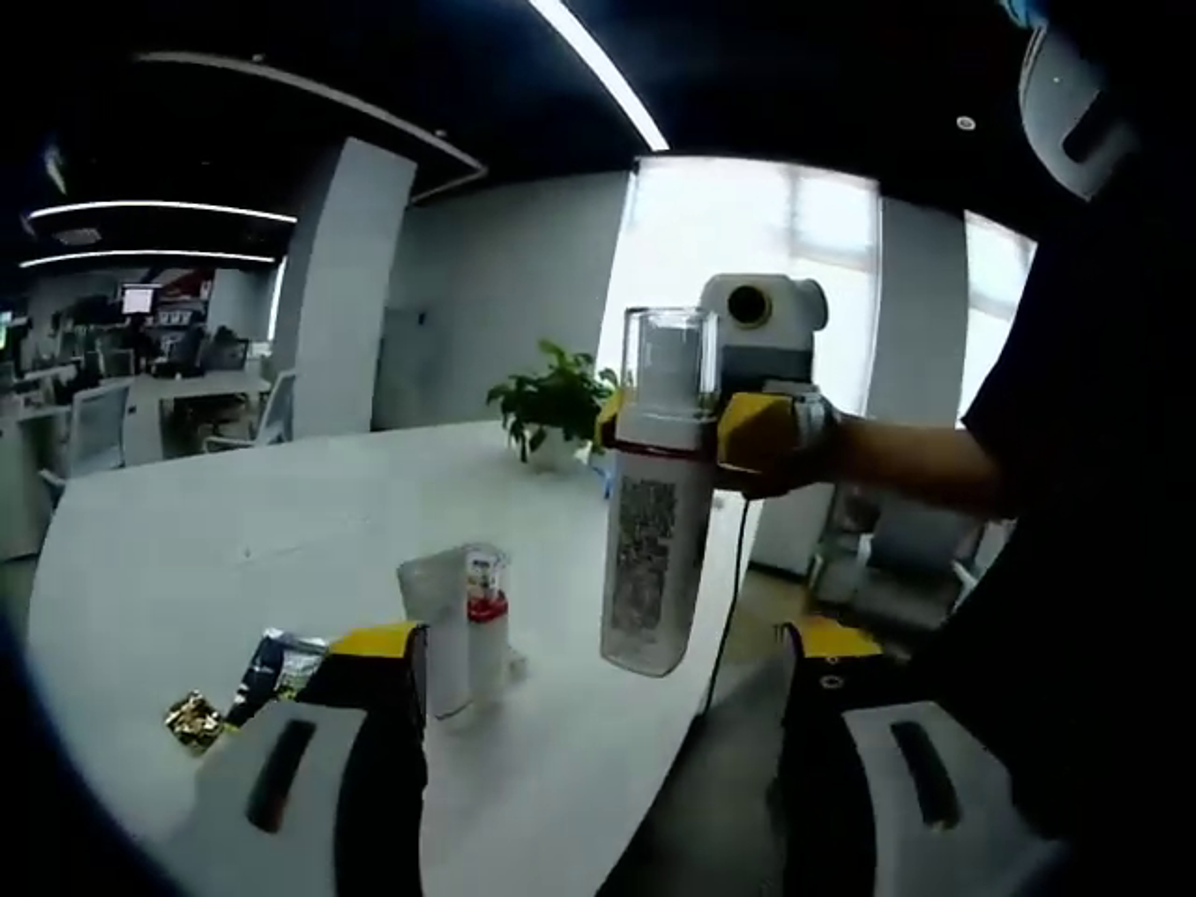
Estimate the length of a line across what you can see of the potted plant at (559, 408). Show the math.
Physical size ≈ 25.3 cm
Endpoints: (527, 374), (589, 439)
Apparent size = √((589 - 527)² + (439 - 374)²) = 90 px
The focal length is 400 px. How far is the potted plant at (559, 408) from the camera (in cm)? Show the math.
Distance = focal length · physical size / apparent size = 400 · 25.3 / 90 = 112.4 cm
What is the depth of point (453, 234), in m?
3.069
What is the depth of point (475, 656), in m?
0.274
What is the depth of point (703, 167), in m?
2.197
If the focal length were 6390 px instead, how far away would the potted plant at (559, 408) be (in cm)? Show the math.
Distance = focal length · physical size / apparent size = 6390 · 25.3 / 90 = 1796.3 cm
